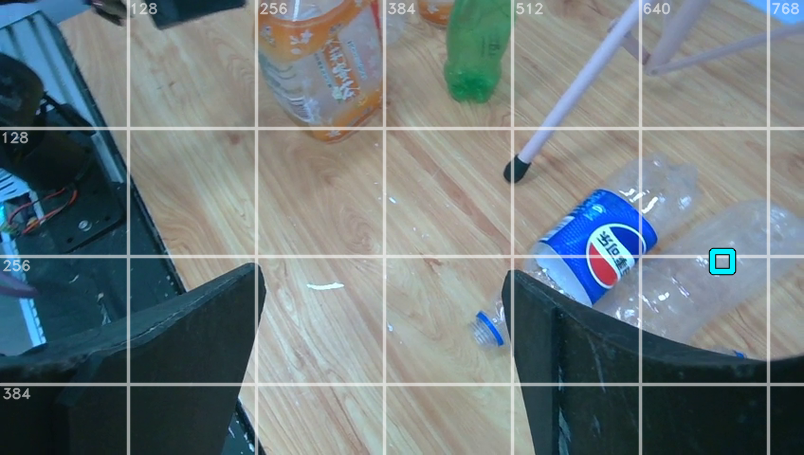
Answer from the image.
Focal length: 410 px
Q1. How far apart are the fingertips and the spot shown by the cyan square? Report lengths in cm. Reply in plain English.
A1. About 29cm.

